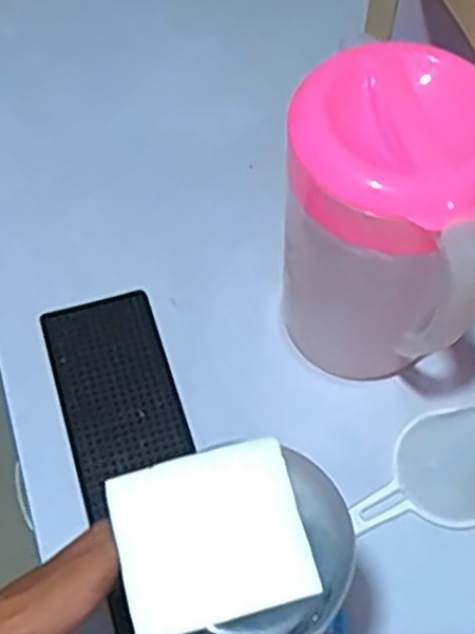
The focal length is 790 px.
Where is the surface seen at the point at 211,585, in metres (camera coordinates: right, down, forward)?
(-0.012, 0.122, 0.357)

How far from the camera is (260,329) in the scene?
70.5cm

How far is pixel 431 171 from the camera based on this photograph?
50.5cm

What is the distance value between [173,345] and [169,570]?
37.4 cm

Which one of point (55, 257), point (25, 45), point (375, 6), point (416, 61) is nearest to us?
point (416, 61)

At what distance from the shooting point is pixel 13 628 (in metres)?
0.434

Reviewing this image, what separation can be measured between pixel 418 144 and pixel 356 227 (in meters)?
0.074

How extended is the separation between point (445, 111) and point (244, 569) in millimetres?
314

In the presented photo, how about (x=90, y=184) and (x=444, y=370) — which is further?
(x=90, y=184)

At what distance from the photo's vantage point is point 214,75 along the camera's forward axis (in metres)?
0.909

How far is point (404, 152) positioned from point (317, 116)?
71mm

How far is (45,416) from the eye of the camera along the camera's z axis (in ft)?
2.532

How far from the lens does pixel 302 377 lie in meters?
0.711

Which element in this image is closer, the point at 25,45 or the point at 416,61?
the point at 416,61

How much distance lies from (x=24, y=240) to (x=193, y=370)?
275mm

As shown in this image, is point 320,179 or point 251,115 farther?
point 251,115

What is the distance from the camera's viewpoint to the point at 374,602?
607mm

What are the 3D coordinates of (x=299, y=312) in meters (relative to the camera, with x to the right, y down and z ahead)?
(0.053, -0.004, 0.682)

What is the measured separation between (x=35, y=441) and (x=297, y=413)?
24.5 centimetres

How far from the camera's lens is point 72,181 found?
0.898m

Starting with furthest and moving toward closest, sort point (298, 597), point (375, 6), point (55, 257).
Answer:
point (55, 257), point (375, 6), point (298, 597)

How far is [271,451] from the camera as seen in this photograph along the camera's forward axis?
378 mm

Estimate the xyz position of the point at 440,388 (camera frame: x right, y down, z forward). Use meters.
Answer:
(0.186, 0.065, 0.714)
